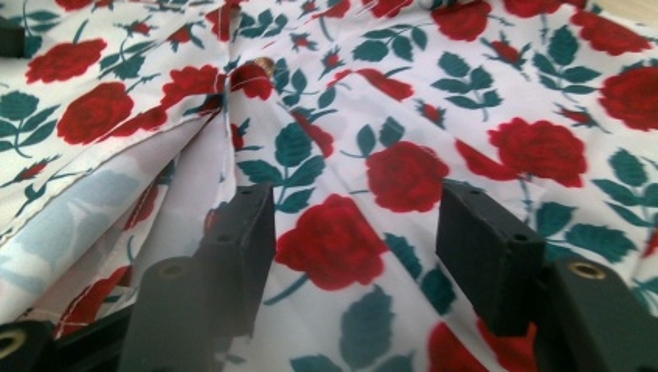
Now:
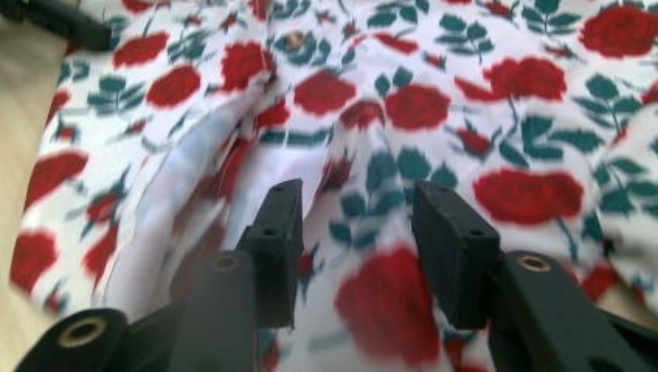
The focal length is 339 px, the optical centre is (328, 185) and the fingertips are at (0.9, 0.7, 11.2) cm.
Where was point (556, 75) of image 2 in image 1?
[574, 147]
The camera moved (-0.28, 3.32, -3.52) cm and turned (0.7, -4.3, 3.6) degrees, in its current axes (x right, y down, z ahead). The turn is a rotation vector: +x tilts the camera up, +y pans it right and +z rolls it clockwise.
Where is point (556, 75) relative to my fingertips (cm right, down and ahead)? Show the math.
Same point in image 1: (574, 147)
Lens distortion: small
Corrected for the turn = (574, 147) rotated by (-0.7, 4.3, -3.6) degrees = (612, 132)
Parallax in y = 132 - 75 = 57 px
Pixels from centre = 132 - 185 = -53 px
Depth = (focal length · move down - pixels from centre · move ahead) / parallax = (339 · 3.32 - (-53) · (-3.52)) / 57 = (1125.48 - 186.56) / 57 = 938.92 / 57 = 16.5 cm
Right of the camera = (x - centre x) · depth / focal length = (556 - 328) · 16.5 / 339 = 11.1 cm
Down from the camera = (y - centre y) · depth / focal length = (75 - 185) · 16.5 / 339 = -5.4 cm
From the fingertips = (right, down, depth) - fingertips = (11.1, -5.4, 16.5) - (0.9, 0.7, 11.2) = (10.2, -6.1, 5.3) cm
If I closed now, would that point be between the fingertips? no
